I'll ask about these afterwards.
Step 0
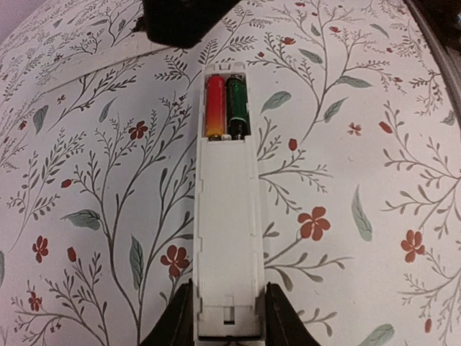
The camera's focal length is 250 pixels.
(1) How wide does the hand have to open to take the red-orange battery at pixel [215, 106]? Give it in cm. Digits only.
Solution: 1.1
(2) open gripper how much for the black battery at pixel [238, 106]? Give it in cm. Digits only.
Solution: 1.1
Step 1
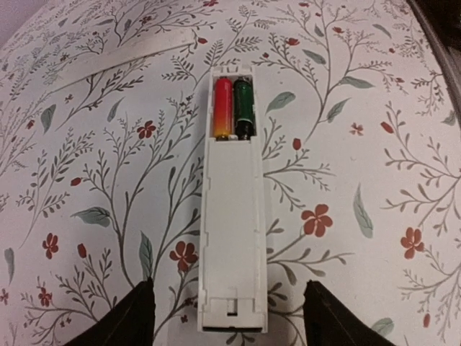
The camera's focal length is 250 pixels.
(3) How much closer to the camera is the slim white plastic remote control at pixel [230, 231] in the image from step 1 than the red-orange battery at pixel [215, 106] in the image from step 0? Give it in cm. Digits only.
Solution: 2.6
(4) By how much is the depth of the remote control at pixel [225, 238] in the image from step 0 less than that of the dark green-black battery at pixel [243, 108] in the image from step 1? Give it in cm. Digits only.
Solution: 3.5
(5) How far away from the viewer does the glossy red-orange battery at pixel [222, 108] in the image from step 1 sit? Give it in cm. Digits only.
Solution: 13.4
